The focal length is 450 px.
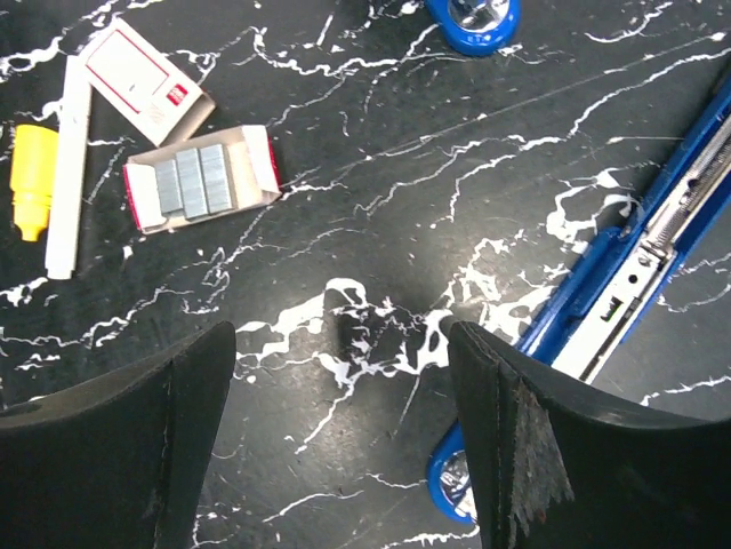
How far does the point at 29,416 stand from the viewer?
0.07 m

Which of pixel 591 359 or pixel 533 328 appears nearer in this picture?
pixel 591 359

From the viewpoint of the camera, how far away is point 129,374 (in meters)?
0.09

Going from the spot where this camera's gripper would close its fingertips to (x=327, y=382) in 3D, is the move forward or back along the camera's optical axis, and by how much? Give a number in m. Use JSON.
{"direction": "forward", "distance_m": 0.075}

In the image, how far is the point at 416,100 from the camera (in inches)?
8.89

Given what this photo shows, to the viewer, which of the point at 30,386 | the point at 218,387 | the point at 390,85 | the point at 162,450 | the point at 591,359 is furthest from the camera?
the point at 30,386

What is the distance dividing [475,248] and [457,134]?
0.06 meters

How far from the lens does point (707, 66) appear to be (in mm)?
207

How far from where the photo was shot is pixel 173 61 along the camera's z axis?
9.72 inches

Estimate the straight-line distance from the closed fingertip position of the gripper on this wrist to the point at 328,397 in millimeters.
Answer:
87

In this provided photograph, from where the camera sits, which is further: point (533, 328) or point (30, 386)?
point (30, 386)

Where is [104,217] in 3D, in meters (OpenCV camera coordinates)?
(-0.146, -0.034, 0.248)

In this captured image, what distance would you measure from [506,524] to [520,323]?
12.8 centimetres

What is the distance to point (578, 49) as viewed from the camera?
216 millimetres

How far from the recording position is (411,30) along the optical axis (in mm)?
228

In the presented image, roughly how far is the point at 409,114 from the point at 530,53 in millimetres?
66

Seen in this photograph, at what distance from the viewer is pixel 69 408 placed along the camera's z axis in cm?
7.3

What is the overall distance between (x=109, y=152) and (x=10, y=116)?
0.07 metres

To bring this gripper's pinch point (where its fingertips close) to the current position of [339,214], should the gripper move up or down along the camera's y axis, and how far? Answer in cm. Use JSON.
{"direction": "up", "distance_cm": 4.9}

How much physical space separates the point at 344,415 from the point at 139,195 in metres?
0.15

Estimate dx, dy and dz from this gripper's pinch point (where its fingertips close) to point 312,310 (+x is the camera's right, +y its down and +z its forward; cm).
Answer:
(-1.9, -0.1, 7.8)

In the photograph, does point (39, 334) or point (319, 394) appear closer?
point (319, 394)

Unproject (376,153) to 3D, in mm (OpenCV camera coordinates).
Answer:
(5, -63, 227)

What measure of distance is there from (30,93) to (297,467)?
261 millimetres

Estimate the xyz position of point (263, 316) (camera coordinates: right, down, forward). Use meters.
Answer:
(-0.053, 0.019, 0.231)

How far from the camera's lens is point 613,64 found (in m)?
0.21

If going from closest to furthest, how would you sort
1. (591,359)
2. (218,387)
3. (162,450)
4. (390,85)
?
(162,450) → (218,387) → (591,359) → (390,85)
